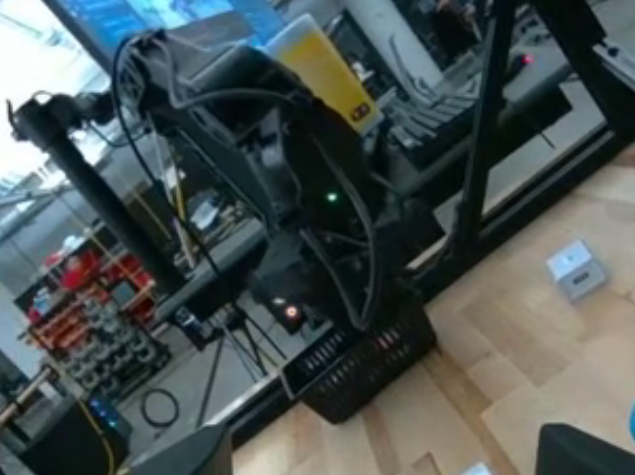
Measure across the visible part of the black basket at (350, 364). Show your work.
True span ≈ 13.7 cm
Edge pixels: (304, 402), (421, 307)
Apparent span = √((421 - 304)² + (402 - 307)²) = 151 px
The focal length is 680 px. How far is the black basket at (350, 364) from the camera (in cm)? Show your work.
Depth = focal length · true span / apparent span = 680 · 13.7 / 151 = 61.7 cm
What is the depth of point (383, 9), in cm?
399.8
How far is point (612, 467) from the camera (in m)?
0.087
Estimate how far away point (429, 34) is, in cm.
408.9
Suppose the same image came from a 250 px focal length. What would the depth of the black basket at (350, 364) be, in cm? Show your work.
Depth = focal length · true span / apparent span = 250 · 13.7 / 151 = 22.7 cm
